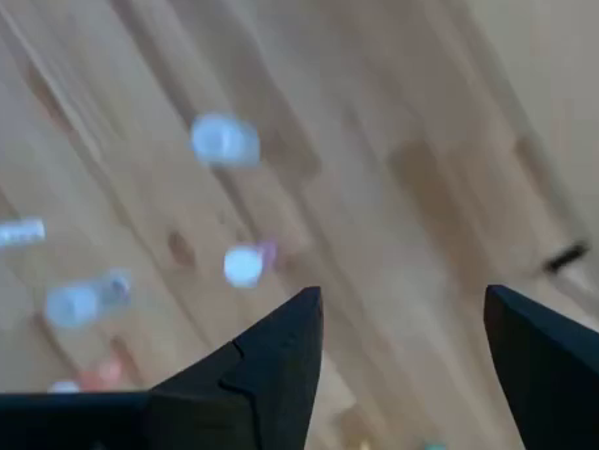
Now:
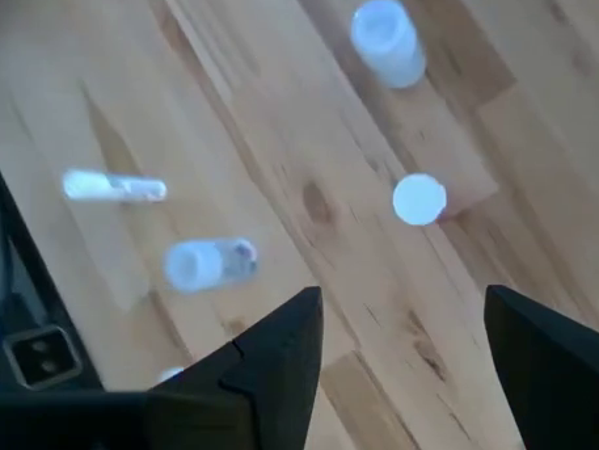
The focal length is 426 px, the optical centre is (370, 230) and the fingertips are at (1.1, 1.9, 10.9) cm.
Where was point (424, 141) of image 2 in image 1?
[258, 204]
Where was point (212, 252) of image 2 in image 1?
[92, 285]
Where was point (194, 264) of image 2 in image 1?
[76, 293]
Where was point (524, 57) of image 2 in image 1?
[331, 149]
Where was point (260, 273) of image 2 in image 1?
[132, 302]
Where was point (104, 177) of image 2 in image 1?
out of view
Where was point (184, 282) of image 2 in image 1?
[67, 308]
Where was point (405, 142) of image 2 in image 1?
[245, 204]
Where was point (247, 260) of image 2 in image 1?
[121, 292]
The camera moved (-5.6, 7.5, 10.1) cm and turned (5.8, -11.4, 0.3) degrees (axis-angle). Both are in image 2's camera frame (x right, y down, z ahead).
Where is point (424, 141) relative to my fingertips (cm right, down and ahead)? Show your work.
In image 1: (258, 204)
Lens distortion: small
Without the rotation = (258, 204) rotated by (-5.8, 11.4, -0.3) degrees = (345, 248)
Parallax in y = 248 - 141 = 107 px
Pixels from centre = 248 - 230 = 18 px
Depth = (focal length · move down - pixels from centre · move ahead) / parallax = (426 · 7.5 - 18 · 10.1) / 107 = (3195 - 181.8) / 107 = 3013.2 / 107 = 28.2 cm
Right of the camera = (x - centre x) · depth / focal length = (424 - 370) · 28.2 / 426 = 3.6 cm
Down from the camera = (y - centre y) · depth / focal length = (141 - 230) · 28.2 / 426 = -5.9 cm
Offset = (right, down, depth) - fingertips = (3.6, -5.9, 28.2) - (1.1, 1.9, 10.9) = (2.5, -7.8, 17.3) cm
If I closed now, would that point be between the fingertips? no
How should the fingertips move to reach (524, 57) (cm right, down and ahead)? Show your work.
In image 1: (331, 149)
Lens distortion: small
Without the rotation = (331, 149) rotated by (-5.8, 11.4, -0.3) degrees = (416, 193)
Parallax in y = 193 - 57 = 136 px
Pixels from centre = 193 - 230 = -37 px
Depth = (focal length · move down - pixels from centre · move ahead) / parallax = (426 · 7.5 - (-37) · 10.1) / 136 = (3195 - (-373.7)) / 136 = 3568.7 / 136 = 26.2 cm
Right of the camera = (x - centre x) · depth / focal length = (524 - 370) · 26.2 / 426 = 9.5 cm
Down from the camera = (y - centre y) · depth / focal length = (57 - 230) · 26.2 / 426 = -10.6 cm
Offset = (right, down, depth) - fingertips = (9.5, -10.6, 26.2) - (1.1, 1.9, 10.9) = (8.4, -12.5, 15.3) cm
If I closed now, would that point be between the fingertips? no
